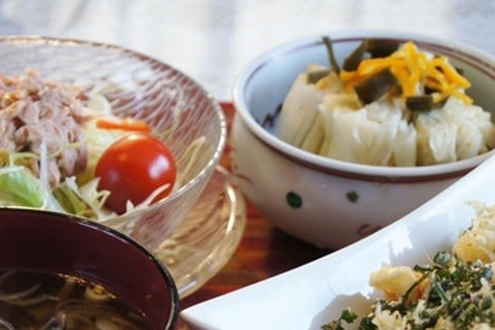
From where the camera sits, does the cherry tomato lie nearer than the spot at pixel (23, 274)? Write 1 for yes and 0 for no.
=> 0
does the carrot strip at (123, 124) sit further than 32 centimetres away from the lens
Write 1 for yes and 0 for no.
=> 1
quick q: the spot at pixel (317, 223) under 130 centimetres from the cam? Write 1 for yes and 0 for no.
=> 1
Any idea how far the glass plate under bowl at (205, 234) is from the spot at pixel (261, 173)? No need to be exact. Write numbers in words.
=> three centimetres
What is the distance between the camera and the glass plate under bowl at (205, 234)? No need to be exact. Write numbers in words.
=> sixty centimetres
